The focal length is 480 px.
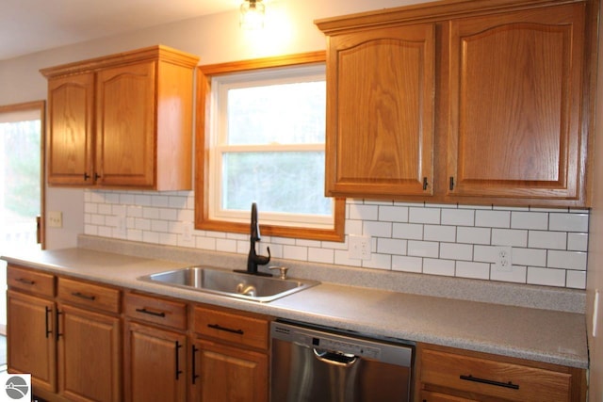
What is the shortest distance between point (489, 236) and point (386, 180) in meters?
0.57

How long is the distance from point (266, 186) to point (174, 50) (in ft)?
3.30

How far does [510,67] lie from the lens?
1860mm

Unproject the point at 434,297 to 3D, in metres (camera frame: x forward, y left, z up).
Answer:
(2.28, -0.63, -0.46)

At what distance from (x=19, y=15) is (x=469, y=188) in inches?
121

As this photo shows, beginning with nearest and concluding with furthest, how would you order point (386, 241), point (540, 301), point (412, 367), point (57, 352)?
1. point (412, 367)
2. point (540, 301)
3. point (386, 241)
4. point (57, 352)

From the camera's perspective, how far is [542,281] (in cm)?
212

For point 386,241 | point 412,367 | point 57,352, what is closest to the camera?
point 412,367

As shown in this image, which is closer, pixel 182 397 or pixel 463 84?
pixel 463 84

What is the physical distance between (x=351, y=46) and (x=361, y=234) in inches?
37.7

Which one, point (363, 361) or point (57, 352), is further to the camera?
point (57, 352)

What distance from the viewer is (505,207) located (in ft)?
7.18

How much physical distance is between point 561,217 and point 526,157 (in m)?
0.43

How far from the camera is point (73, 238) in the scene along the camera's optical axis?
3.89 meters

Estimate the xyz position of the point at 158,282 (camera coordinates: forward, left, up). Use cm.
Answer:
(250, 74, -42)

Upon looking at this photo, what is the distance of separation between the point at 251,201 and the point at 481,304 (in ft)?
4.91

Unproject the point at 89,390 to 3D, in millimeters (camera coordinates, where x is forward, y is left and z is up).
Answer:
(2779, 1221, -1088)

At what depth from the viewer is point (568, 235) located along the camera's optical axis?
208 centimetres

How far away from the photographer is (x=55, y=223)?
4016 mm

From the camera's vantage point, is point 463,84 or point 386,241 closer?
point 463,84

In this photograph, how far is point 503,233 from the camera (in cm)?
220

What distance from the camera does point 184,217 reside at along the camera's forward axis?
3.22 m

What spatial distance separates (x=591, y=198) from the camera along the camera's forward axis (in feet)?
5.74
